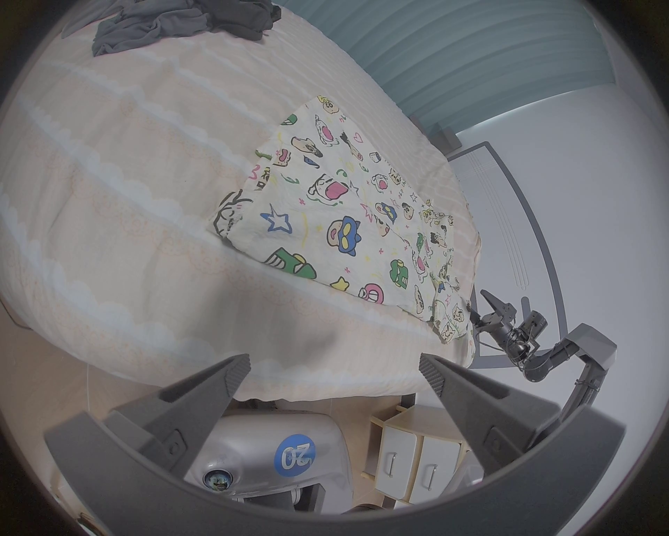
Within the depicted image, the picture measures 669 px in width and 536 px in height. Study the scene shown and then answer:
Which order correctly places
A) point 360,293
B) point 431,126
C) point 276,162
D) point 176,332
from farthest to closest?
1. point 431,126
2. point 360,293
3. point 276,162
4. point 176,332

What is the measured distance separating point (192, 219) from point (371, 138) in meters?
0.42

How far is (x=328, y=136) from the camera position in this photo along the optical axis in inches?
9.36

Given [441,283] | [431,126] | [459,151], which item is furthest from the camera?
[431,126]

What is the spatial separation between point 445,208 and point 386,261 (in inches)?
21.25

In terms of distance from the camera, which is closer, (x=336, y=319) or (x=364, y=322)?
(x=336, y=319)

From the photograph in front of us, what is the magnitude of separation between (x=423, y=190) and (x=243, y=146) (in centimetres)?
54.2

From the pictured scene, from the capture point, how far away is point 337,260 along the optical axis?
186 millimetres

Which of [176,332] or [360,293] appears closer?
[176,332]

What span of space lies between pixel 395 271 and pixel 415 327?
0.11m

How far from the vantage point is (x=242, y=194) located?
0.351ft

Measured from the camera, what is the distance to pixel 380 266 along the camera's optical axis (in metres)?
0.23

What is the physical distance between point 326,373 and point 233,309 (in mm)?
108

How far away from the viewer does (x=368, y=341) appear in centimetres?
20.4

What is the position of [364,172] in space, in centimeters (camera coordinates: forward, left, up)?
(28.3, -5.3, 16.1)

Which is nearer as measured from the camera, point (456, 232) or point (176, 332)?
point (176, 332)

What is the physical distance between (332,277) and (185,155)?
17.0 cm

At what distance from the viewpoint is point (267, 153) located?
0.16 meters

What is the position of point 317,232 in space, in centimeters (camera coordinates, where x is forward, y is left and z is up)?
(16.0, 1.4, 3.2)

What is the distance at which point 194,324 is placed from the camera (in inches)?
3.83

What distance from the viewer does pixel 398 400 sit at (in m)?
0.89

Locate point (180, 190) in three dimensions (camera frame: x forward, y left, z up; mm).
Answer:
(101, 111, 56)

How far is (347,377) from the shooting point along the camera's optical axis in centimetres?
17.9
